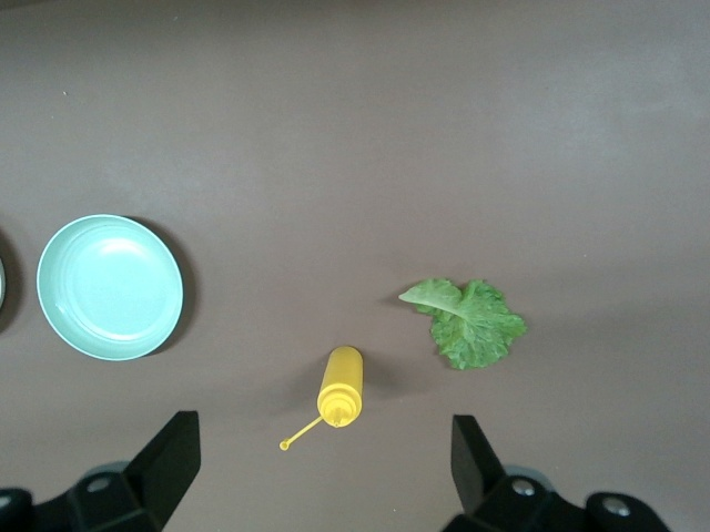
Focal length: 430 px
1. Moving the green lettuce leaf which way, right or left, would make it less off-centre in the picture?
Left.
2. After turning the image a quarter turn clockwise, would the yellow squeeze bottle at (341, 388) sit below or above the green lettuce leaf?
Above.
